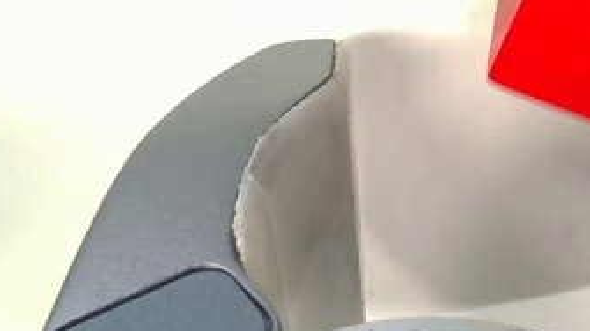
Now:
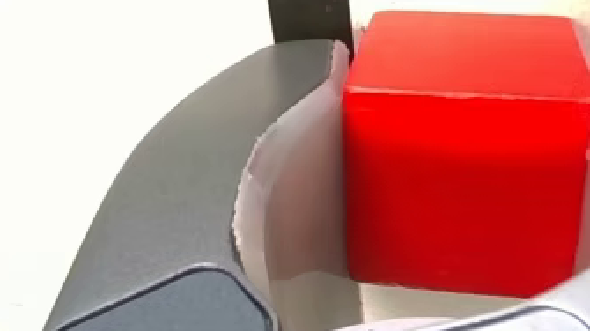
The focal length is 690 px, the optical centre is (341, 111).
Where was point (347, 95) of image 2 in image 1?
moved
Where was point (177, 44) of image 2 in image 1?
out of view
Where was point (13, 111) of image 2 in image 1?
out of view
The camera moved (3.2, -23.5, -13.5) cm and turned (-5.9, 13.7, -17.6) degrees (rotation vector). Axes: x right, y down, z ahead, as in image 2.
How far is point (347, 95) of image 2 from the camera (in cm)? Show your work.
Same point in image 1: it moved, so can't triangulate
Depth by eye ~ 10.8 cm
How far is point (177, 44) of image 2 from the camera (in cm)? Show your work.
Same point in image 1: out of view, so can't triangulate
Depth by eye ~ 16.1 cm
